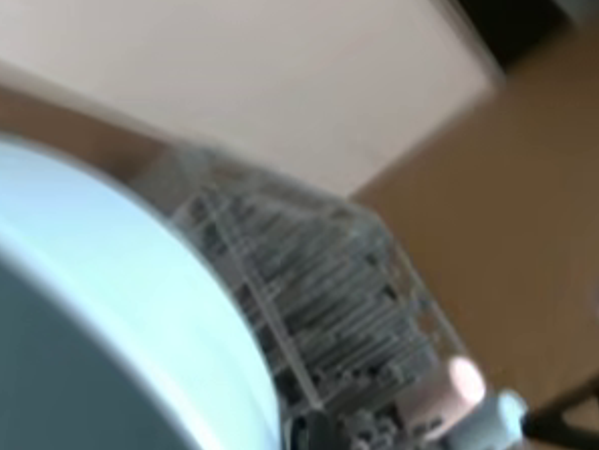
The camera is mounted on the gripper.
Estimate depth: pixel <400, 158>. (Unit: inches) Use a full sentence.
The depth of pixel <400, 158> is 47.9 in.
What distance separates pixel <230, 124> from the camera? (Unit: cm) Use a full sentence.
In camera coordinates, pixel <230, 124> has a depth of 88.4 cm.
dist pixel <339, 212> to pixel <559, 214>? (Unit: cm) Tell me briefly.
Straight-line distance, pixel <339, 212> to pixel <559, 214>: 37.9 cm.
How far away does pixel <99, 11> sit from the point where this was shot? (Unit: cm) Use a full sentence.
From the viewpoint of this photo, pixel <99, 11> is 62.3 cm away.
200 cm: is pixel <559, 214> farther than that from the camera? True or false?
False
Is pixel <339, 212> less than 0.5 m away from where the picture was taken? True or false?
False
